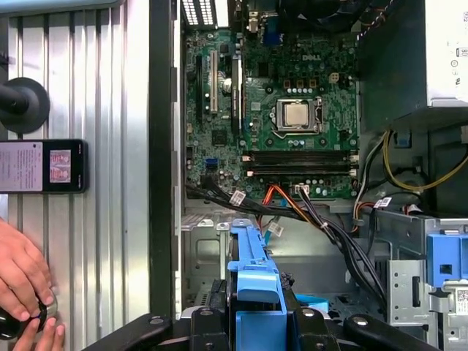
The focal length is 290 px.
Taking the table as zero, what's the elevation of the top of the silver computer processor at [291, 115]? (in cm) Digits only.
1.9
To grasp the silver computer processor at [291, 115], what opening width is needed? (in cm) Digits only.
5.7
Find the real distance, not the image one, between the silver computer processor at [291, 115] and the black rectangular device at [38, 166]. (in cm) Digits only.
37.4
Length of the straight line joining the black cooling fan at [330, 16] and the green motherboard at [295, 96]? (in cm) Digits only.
11.0
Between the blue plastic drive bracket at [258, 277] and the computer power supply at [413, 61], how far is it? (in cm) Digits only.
29.0
